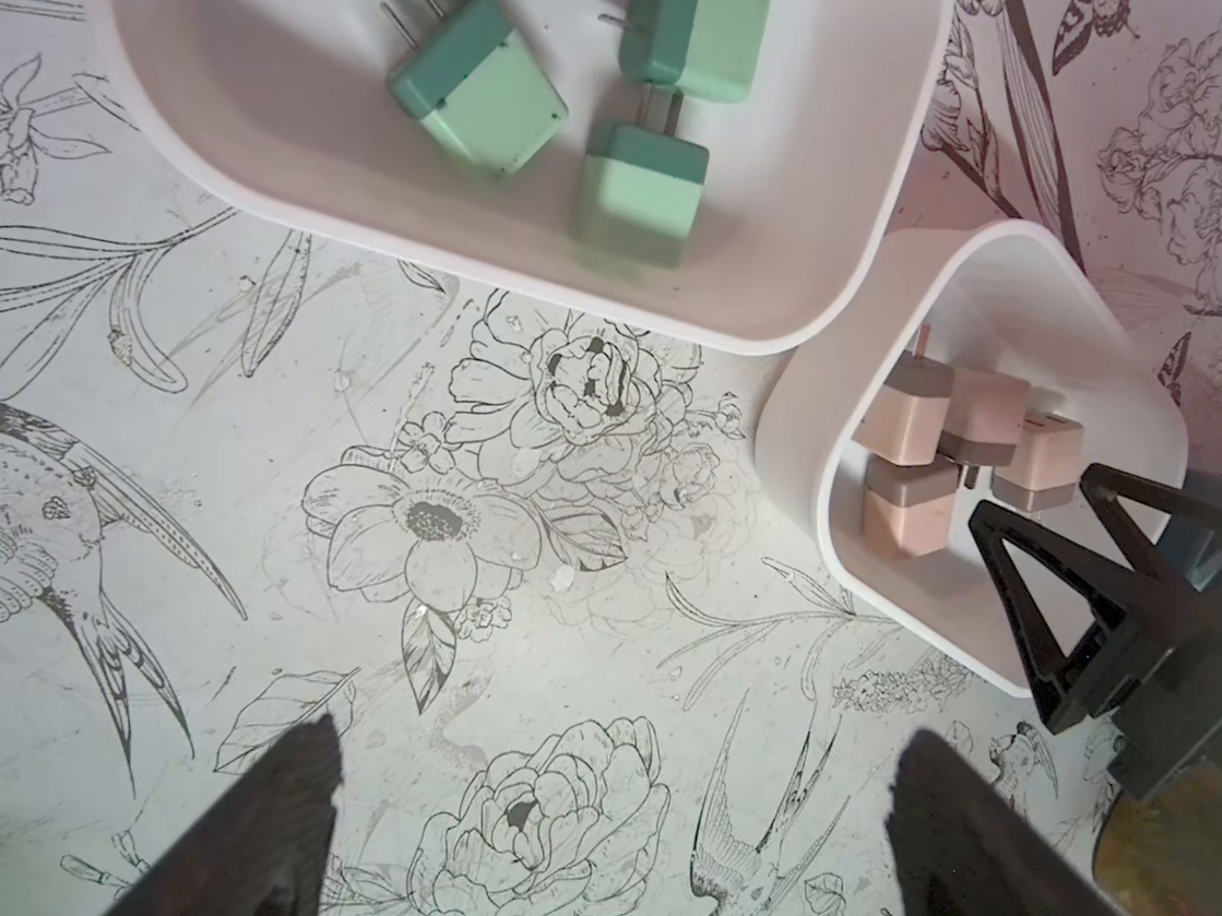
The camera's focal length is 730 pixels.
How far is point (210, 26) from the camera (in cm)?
22.2
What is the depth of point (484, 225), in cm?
27.0
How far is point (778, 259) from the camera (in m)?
0.295
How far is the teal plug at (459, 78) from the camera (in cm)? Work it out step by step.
Physical span ~ 4.1 cm
Opposite edges: (417, 121), (512, 26)
Span in the image = sqrt((512 - 417)**2 + (121 - 26)**2) = 134 px
Depth = focal length * physical span / span in the image = 730 * 4.1 / 134 = 22.3 cm
